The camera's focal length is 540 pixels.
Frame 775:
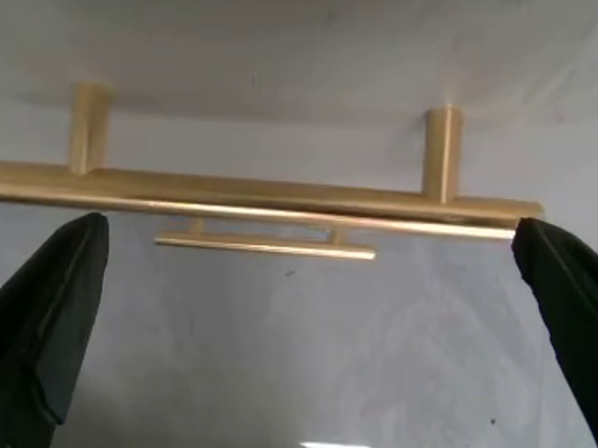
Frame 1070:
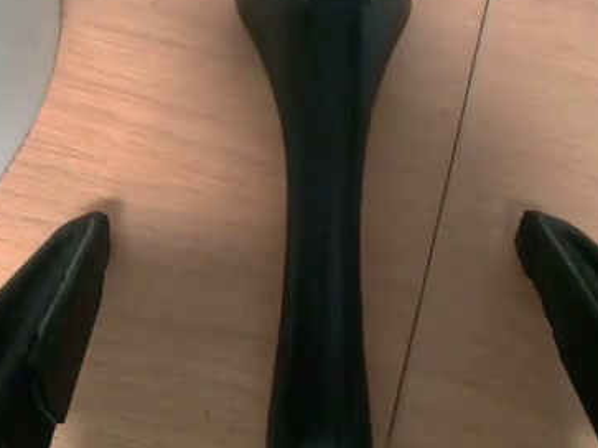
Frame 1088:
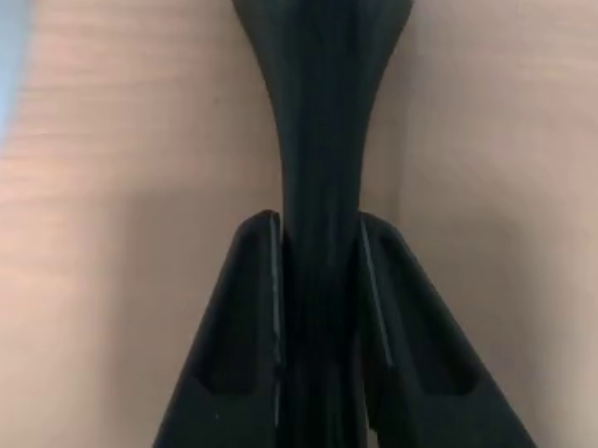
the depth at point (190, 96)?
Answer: Along the camera's viewing axis, point (190, 96) is 14.0 cm out.
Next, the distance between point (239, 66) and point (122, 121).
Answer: The real-world distance between point (239, 66) and point (122, 121) is approximately 3.3 cm.
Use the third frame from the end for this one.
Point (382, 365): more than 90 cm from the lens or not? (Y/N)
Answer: N.
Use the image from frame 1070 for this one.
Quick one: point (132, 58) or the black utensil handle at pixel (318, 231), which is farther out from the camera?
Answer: Measured from the camera, the farther of the black utensil handle at pixel (318, 231) and point (132, 58) is point (132, 58).
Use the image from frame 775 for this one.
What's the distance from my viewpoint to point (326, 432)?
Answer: The distance from the camera to point (326, 432) is 49.7 cm.
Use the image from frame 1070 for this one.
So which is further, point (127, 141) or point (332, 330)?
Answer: Measured from the camera, the farther of point (127, 141) and point (332, 330) is point (127, 141).
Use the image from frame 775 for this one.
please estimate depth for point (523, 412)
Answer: Measured from the camera, point (523, 412) is 50.5 cm away.
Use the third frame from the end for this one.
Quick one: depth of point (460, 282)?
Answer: The range from the camera to point (460, 282) is 50.7 cm.
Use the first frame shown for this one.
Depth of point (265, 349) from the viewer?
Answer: From where the picture was taken, point (265, 349) is about 49.6 cm away.
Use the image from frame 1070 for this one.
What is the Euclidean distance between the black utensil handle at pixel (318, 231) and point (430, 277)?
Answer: The black utensil handle at pixel (318, 231) and point (430, 277) sit about 2.9 cm from each other.
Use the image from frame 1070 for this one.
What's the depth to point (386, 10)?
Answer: From the lens, point (386, 10) is about 11.8 cm away.
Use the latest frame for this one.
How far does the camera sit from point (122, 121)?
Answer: The camera is separated from point (122, 121) by 13.9 cm.
